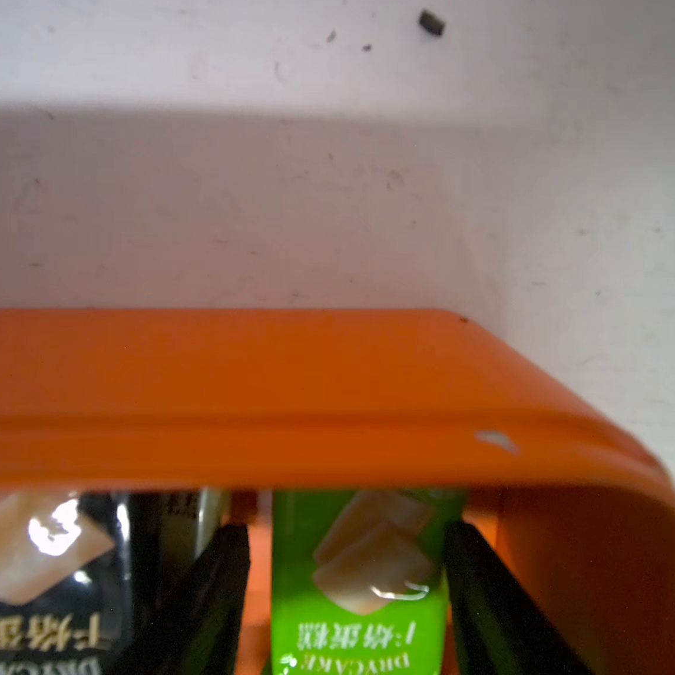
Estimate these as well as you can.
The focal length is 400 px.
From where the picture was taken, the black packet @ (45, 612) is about 70 mm away.
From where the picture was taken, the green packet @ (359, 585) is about 80 mm away.
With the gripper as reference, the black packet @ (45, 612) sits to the left.
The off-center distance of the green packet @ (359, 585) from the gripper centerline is 3 mm right.
